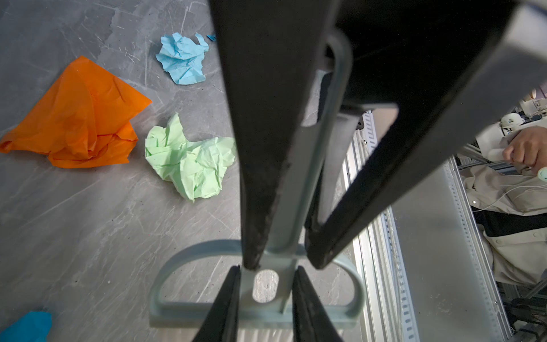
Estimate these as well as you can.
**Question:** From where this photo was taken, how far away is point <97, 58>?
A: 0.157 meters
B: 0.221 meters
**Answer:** B

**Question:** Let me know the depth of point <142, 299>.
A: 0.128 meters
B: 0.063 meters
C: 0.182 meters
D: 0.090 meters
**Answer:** C

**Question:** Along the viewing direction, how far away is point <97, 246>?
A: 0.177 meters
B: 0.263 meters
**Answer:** A

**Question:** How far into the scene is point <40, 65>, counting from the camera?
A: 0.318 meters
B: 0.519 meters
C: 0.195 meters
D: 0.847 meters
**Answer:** C

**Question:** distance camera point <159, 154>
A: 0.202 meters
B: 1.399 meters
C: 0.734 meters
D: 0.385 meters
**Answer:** A

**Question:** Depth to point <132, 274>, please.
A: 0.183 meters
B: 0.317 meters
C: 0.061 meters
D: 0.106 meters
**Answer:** A

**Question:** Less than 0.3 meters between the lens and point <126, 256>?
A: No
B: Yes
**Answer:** B

